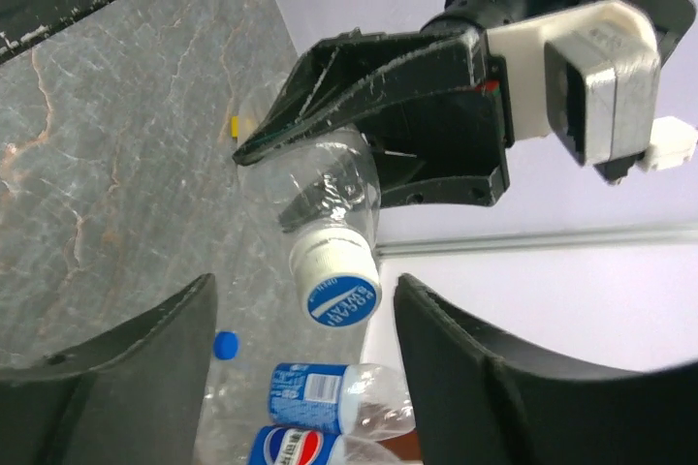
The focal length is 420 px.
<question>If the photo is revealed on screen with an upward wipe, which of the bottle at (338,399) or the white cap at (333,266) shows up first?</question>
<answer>The bottle</answer>
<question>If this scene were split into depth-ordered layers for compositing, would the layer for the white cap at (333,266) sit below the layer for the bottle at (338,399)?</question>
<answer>No</answer>
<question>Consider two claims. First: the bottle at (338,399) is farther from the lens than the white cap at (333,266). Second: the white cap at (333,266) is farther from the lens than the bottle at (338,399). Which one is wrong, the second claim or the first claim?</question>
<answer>The second claim</answer>
